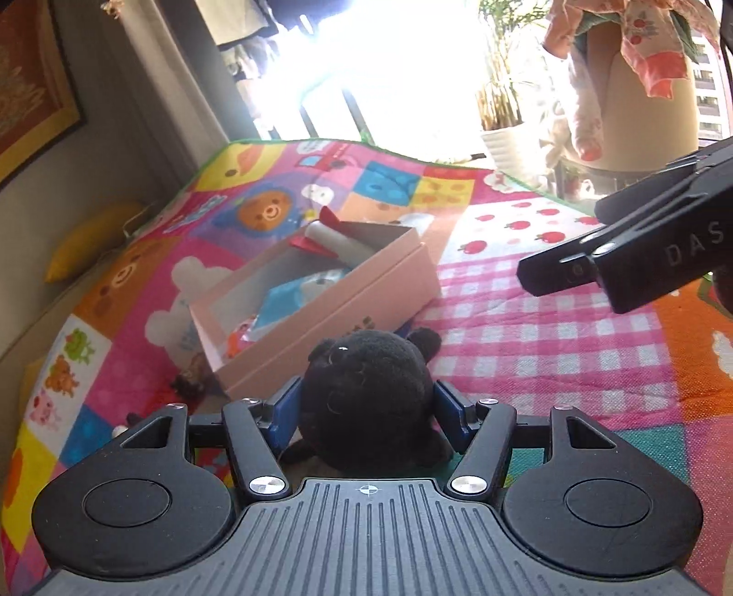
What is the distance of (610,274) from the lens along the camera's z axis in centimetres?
7.6

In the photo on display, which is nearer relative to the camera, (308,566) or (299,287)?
(308,566)

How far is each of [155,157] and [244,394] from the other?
3.042 ft

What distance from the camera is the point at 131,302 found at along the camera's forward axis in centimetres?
39.9

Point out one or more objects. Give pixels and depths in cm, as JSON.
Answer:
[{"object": "black plush toy", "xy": [366, 390], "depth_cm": 11.7}, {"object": "pink box", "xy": [330, 316], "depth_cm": 24.9}, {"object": "blue packet", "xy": [293, 298], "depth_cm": 30.8}, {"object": "colourful play mat", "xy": [526, 321], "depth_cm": 23.2}]

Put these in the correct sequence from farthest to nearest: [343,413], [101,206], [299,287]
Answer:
[101,206] > [299,287] > [343,413]

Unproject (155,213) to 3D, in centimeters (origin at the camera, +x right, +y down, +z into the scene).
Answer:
(-57.1, -23.8, 77.6)

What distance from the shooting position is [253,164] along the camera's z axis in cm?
65.5

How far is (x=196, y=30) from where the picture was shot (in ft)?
2.525

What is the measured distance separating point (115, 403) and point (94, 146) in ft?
3.685

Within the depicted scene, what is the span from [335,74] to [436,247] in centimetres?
264.7

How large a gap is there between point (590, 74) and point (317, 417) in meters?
0.936

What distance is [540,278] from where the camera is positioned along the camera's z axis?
13.5 cm

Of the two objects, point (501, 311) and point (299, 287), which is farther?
point (299, 287)

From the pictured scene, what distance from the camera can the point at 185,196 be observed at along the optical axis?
2.190 feet

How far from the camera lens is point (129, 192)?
1002mm

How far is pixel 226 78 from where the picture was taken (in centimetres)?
89.2

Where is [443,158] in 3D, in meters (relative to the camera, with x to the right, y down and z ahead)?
(0.539, -1.014, 2.239)
